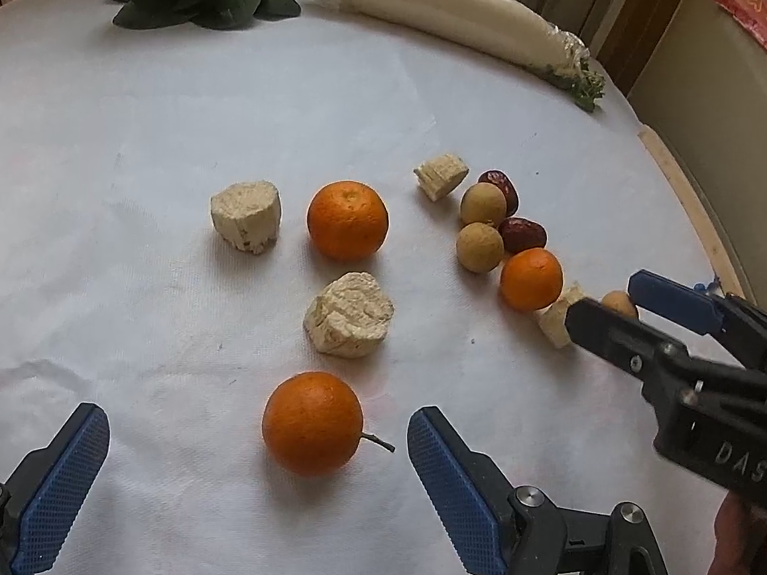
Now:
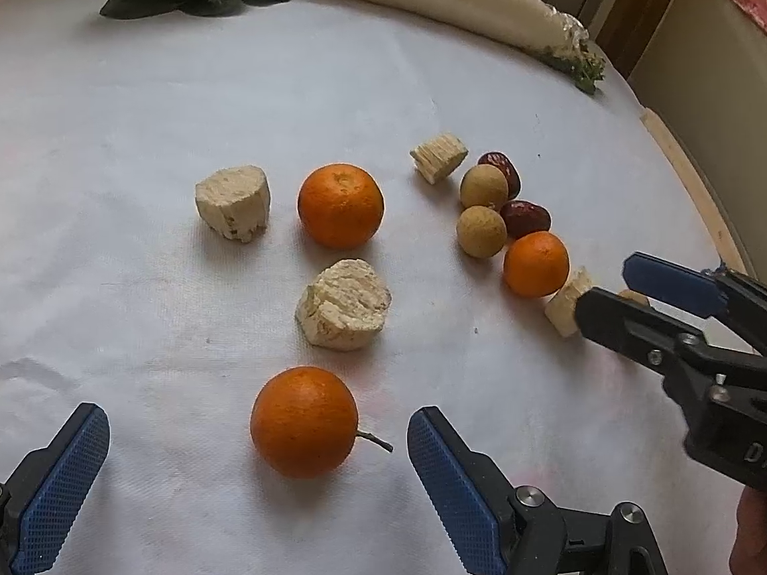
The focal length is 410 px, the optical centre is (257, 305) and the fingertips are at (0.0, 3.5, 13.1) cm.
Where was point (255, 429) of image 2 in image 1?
[266, 429]
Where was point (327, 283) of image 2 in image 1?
[335, 294]
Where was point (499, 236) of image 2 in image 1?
[496, 252]
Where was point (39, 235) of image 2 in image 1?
[53, 242]
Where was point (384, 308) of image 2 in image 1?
[387, 318]
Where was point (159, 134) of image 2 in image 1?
[172, 147]
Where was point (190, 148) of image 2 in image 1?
[199, 162]
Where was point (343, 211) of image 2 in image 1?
[350, 226]
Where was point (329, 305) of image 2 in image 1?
[336, 315]
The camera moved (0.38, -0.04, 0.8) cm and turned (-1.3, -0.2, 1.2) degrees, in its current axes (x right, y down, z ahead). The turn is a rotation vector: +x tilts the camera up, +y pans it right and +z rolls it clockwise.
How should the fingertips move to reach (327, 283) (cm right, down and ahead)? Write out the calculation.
Match in image 1: (335, 294)
Lens distortion: small
With the camera's turn undone = (335, 294) rotated by (1.3, 0.2, -1.2) degrees = (336, 283)
Parallax in x = 336 - 327 = 9 px, too small to triangulate
Estimated depth ≈ 13.4 cm
Right of the camera = (x - centre x) × depth / focal length = (327 - 257) × 13.4 / 410 = 2.3 cm
Down from the camera = (y - centre y) × depth / focal length = (283 - 305) × 13.4 / 410 = -0.7 cm
From the fingertips = (right, down, depth) - fingertips = (2.3, -0.7, 13.4) - (0.0, 3.5, 13.1) = (2.3, -4.2, 0.3) cm
Between the fingers? no
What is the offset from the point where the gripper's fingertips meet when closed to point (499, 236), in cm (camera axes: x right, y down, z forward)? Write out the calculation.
Match in image 1: (496, 252)
Lens distortion: too large to triangulate
Estimated depth ≈ 15.2 cm
Right of the camera ≈ 10.4 cm
Down from the camera ≈ -3.0 cm
From the fingertips = (right, down, depth) - fingertips = (10.4, -3.0, 15.2) - (0.0, 3.5, 13.1) = (10.4, -6.5, 2.1) cm
Between the fingers? no
